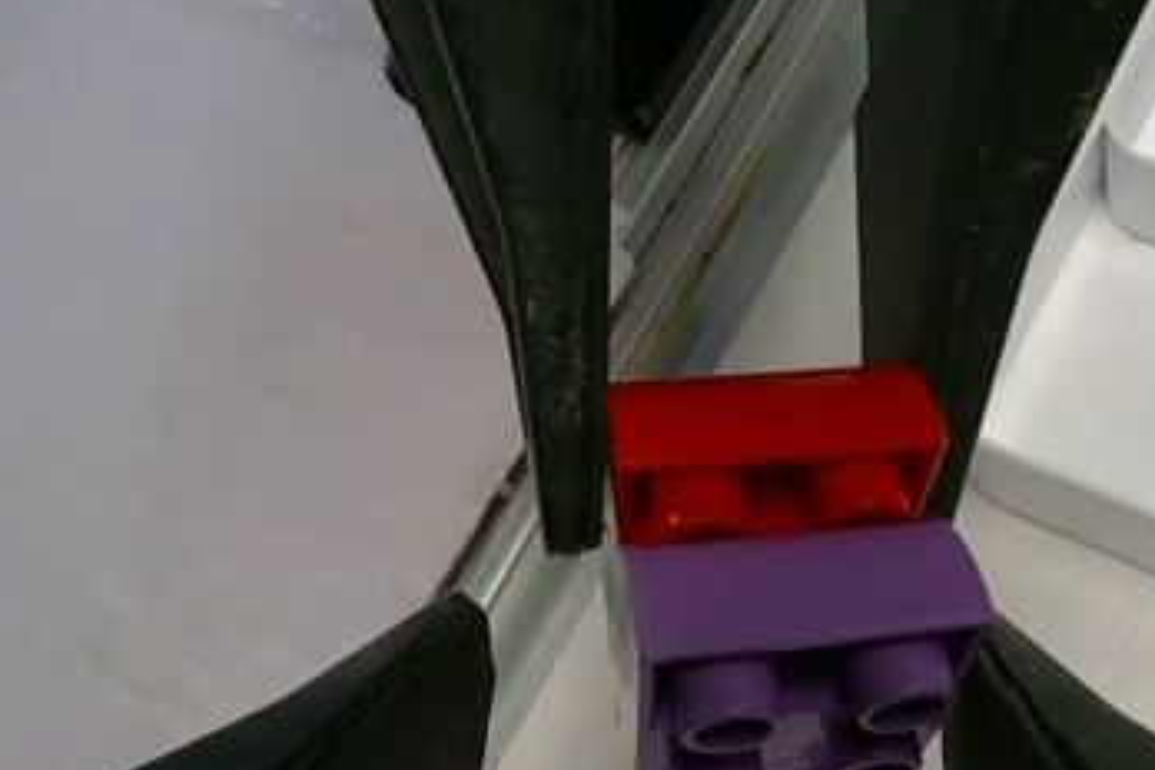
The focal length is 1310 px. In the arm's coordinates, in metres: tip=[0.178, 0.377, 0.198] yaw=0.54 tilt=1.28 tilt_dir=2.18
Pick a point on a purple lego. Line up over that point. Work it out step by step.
Purple lego: pixel (794, 665)
Spot straight below the gripper: (713, 628)
Offset right in the image: about 0.014 m
Offset up in the image: about -0.011 m
Image right, in the arm's axes = (cos(yaw), sin(yaw)) = (cos(0.54), sin(0.54)) = (0.858, 0.514)
Image up, in the arm's axes = (-sin(yaw), cos(yaw)) = (-0.514, 0.858)
Move = offset right * image right + offset up * image up = 0.014 * (0.858, 0.514) + (-0.011) * (-0.514, 0.858) = (0.018, -0.002) m
Target = tip + move = (0.178, 0.377) + (0.018, -0.002) = (0.196, 0.375) m
Length of the move = sqrt(0.018^2 + (-0.002)^2) = 0.018 m
Lined up to begin with (within 0.02 m)? 0.018 < 0.02, so yes
